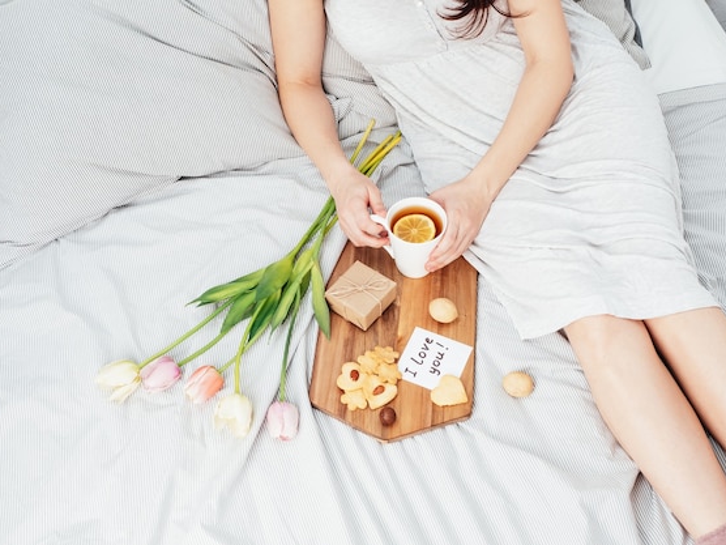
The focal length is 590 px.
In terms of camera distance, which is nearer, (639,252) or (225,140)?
(639,252)

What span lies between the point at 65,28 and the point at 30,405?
26.0 inches

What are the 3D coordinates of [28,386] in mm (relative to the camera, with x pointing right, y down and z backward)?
(-529, 180, -943)

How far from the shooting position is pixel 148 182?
113 centimetres

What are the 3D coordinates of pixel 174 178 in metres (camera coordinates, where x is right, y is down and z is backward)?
(-0.37, -0.18, -1.15)

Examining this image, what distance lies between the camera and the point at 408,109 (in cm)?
123

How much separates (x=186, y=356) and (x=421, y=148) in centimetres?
62

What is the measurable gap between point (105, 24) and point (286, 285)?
592 millimetres

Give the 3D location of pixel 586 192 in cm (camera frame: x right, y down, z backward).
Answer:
(38, -13, -99)

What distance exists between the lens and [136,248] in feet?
3.53

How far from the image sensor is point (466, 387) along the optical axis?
36.5 inches

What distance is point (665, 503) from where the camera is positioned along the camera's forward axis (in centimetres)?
82

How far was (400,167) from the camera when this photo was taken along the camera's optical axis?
1.25 m

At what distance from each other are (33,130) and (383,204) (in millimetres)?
621

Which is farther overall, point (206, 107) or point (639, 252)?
point (206, 107)

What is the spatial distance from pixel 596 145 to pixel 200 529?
0.89 meters

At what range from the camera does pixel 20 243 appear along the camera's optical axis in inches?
42.3

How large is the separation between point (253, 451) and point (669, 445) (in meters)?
0.59

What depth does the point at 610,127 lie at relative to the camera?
1047 millimetres

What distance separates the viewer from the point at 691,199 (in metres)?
1.14
